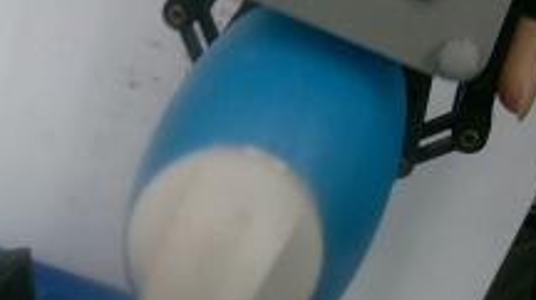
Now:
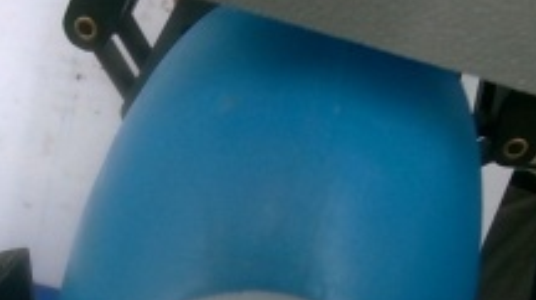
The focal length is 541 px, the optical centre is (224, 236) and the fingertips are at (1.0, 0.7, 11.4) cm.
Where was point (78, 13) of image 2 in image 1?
[174, 3]
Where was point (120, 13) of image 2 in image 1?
[202, 8]
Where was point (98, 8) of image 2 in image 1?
[187, 2]
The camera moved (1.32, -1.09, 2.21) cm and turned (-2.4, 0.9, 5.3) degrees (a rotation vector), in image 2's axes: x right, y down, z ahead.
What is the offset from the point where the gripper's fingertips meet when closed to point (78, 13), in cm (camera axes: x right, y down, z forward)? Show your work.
Same point in image 1: (174, 3)
Lens distortion: small
With the camera's turn undone = (174, 3) rotated by (2.4, -0.9, -5.3) degrees = (142, -19)
Parallax in x = 142 - 78 = 64 px
Pixels from centre = 142 - 224 = -82 px
Depth = (focal length * move right - pixels from centre * move ahead) / parallax = (541 * 1.32 - (-82) * 2.21) / 64 = (714.12 - (-181.22)) / 64 = 895.34 / 64 = 14.0 cm
Right of the camera = (x - centre x) * depth / focal length = (78 - 224) * 14.0 / 541 = -3.8 cm
Down from the camera = (y - centre y) * depth / focal length = (13 - 236) * 14.0 / 541 = -5.8 cm
Offset = (right, down, depth) - fingertips = (-3.8, -5.8, 14.0) - (1.0, 0.7, 11.4) = (-4.8, -6.5, 2.6) cm
Between the fingers? no
